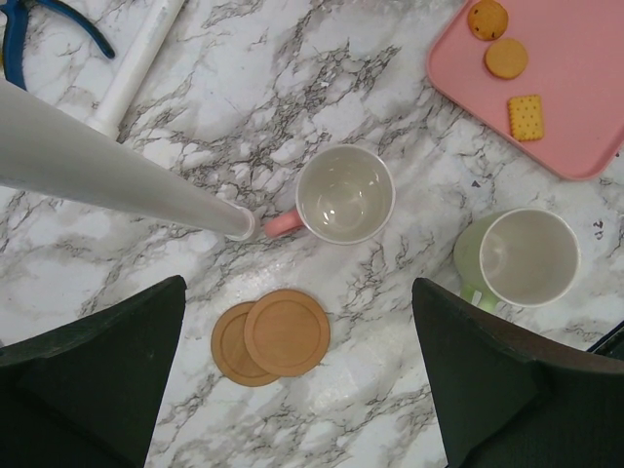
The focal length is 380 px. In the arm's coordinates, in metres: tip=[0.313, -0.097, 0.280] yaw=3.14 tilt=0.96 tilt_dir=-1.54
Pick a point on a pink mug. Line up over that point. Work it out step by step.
Pink mug: at (345, 195)
Going straight down, the gripper lands at: (319, 276)
Offset right in the image ≈ 0.029 m
Offset up in the image ≈ 0.085 m
Image right, in the arm's axes = (cos(yaw), sin(yaw)) = (cos(3.14), sin(3.14)) = (-1.000, 0.002)
Image up, in the arm's axes = (-sin(yaw), cos(yaw)) = (-0.002, -1.000)
Move = offset right × image right + offset up × image up = 0.029 × (-1.000, 0.002) + 0.085 × (-0.002, -1.000) = (-0.029, -0.085) m
New position = tip + move = (0.313, -0.097) + (-0.029, -0.085) = (0.284, -0.182) m
Distance to move = √((-0.029)² + (-0.085)²) = 0.090 m
Lined up before the move (within 0.02 m)? 0.090 ≥ 0.02, so no
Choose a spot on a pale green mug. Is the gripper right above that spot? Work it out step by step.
Pale green mug: at (517, 255)
Going straight down, the gripper lands at: (319, 276)
Offset right in the image ≈ 0.199 m
Offset up in the image ≈ 0.020 m
Image right, in the arm's axes = (cos(yaw), sin(yaw)) = (cos(3.14), sin(3.14)) = (-1.000, 0.002)
Image up, in the arm's axes = (-sin(yaw), cos(yaw)) = (-0.002, -1.000)
Move = offset right × image right + offset up × image up = 0.199 × (-1.000, 0.002) + 0.020 × (-0.002, -1.000) = (-0.199, -0.020) m
New position = tip + move = (0.313, -0.097) + (-0.199, -0.020) = (0.114, -0.117) m
Distance to move = √((-0.199)² + (-0.020)²) = 0.200 m
Lined up (within 0.02 m)? 0.200 ≥ 0.02, so no
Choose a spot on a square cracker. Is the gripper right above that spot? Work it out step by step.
Square cracker: at (525, 107)
Going straight down, the gripper lands at: (319, 276)
Offset right in the image ≈ 0.219 m
Offset up in the image ≈ 0.176 m
Image right, in the arm's axes = (cos(yaw), sin(yaw)) = (cos(3.14), sin(3.14)) = (-1.000, 0.002)
Image up, in the arm's axes = (-sin(yaw), cos(yaw)) = (-0.002, -1.000)
Move = offset right × image right + offset up × image up = 0.219 × (-1.000, 0.002) + 0.176 × (-0.002, -1.000) = (-0.219, -0.176) m
New position = tip + move = (0.313, -0.097) + (-0.219, -0.176) = (0.094, -0.273) m
Distance to move = √((-0.219)² + (-0.176)²) = 0.281 m
Lined up (within 0.02 m)? 0.281 ≥ 0.02, so no
